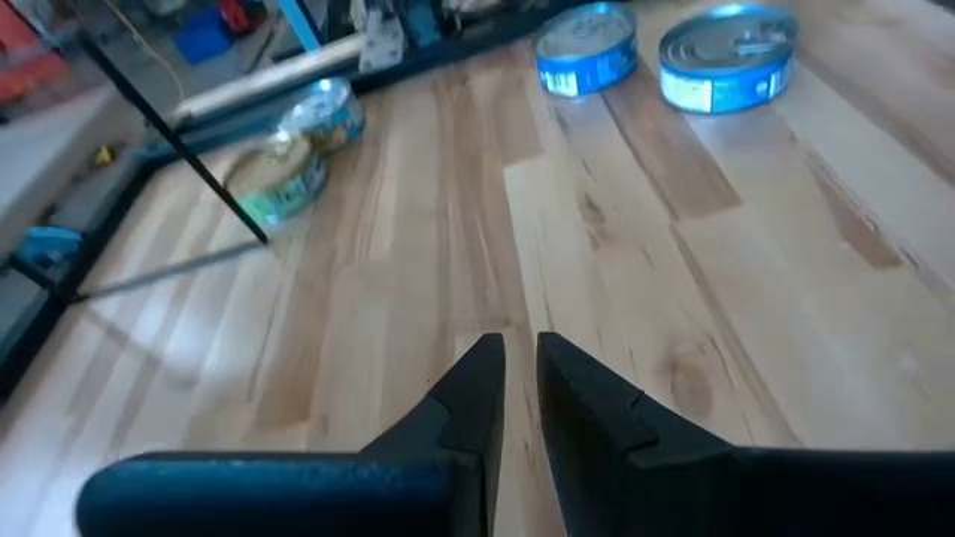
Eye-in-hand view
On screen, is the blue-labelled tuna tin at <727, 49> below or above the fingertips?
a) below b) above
b
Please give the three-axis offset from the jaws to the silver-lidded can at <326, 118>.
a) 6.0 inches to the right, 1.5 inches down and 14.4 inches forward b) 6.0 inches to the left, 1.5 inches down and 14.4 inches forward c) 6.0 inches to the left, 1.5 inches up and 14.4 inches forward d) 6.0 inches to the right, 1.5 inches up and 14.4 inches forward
c
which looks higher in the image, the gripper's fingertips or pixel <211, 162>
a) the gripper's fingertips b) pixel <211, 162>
b
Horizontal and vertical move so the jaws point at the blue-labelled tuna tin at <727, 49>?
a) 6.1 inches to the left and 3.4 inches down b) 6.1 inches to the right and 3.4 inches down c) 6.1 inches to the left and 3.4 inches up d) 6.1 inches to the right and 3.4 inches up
d
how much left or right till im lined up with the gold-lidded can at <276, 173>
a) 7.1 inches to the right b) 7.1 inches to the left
b
